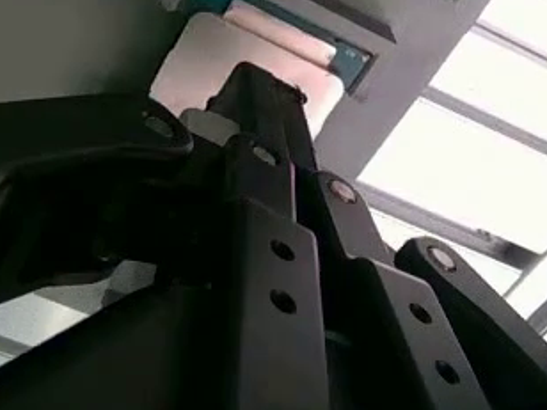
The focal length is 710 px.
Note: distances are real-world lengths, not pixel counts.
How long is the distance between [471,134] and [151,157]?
0.424ft

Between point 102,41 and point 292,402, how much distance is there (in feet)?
0.435

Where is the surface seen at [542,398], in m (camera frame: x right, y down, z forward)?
(0.036, 0.026, 0.101)

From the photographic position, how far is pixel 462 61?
0.636 feet

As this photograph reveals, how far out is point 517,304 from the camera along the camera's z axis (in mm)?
249

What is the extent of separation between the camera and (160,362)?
78mm

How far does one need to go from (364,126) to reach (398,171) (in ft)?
0.080

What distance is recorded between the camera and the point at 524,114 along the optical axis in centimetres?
20.6

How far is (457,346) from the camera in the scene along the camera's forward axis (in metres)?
0.095

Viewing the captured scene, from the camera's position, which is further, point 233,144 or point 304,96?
point 304,96

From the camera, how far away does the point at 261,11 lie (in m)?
0.163

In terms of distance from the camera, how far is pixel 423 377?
0.084 metres

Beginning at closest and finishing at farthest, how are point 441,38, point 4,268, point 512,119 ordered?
point 4,268
point 441,38
point 512,119

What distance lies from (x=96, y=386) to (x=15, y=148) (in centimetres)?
3.5

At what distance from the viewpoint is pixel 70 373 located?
70 mm

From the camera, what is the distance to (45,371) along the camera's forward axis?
0.225 ft

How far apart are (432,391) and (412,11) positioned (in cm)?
11.8

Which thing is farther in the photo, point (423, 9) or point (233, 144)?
point (423, 9)

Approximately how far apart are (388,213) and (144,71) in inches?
3.53

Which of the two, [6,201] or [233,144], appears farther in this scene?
[233,144]

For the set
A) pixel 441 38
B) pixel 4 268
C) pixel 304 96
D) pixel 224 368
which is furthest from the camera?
pixel 441 38

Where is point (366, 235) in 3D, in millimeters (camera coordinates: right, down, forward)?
(15, 5, 119)

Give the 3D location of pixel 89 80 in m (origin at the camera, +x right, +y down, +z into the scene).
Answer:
(-0.050, -0.034, 0.185)
